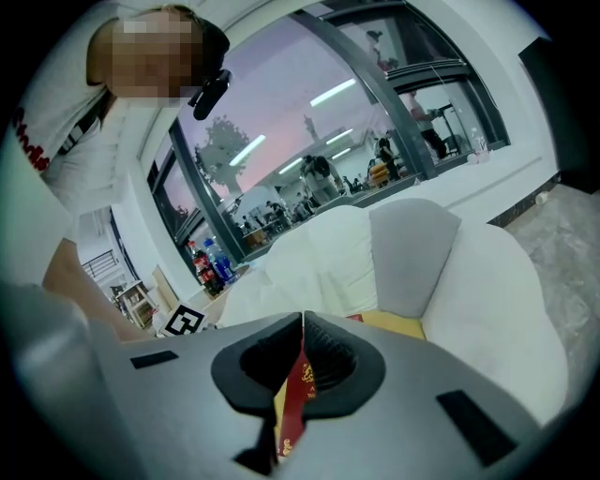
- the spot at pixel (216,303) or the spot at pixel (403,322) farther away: The spot at pixel (216,303).
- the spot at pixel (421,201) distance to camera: 31.4 cm.
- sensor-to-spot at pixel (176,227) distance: 161.0 cm.
